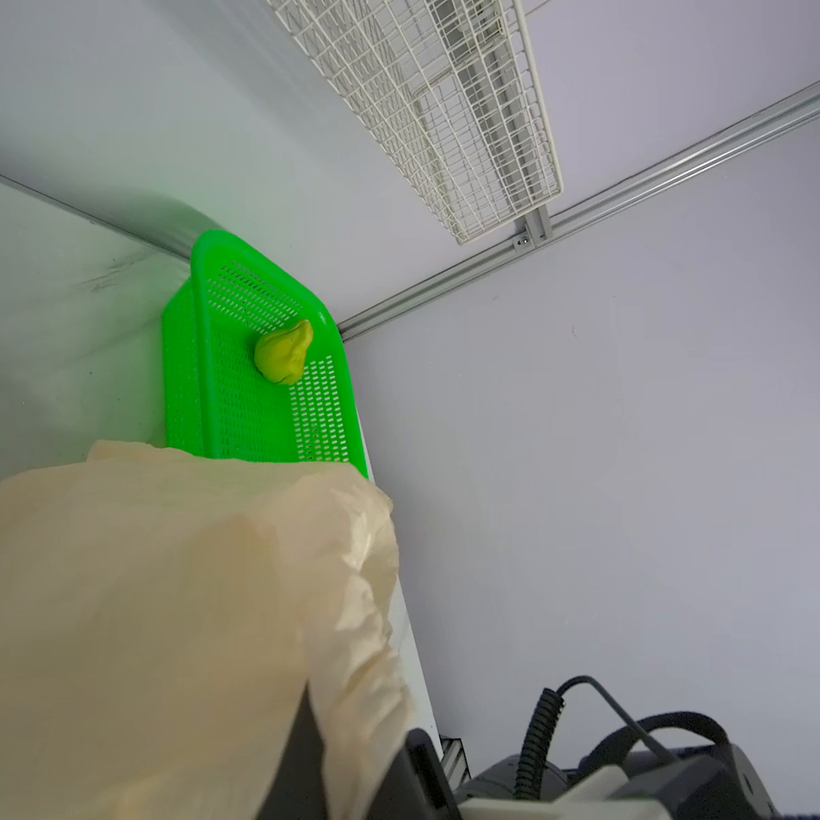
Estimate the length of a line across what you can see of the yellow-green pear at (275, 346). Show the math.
Physical span ≈ 6.8 cm
Edges: (257, 341), (307, 355)
Apparent span = √((307 − 257)² + (355 − 341)²) = 52 px
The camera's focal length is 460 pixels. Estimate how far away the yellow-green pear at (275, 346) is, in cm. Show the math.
Distance = focal length × physical span / apparent span = 460 × 6.8 / 52 = 60.2 cm
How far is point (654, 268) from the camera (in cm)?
70.5
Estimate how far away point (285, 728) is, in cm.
8.3
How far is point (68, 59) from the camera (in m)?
0.339
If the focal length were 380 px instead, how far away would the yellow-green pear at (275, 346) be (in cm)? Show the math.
Distance = focal length × physical span / apparent span = 380 × 6.8 / 52 = 49.7 cm
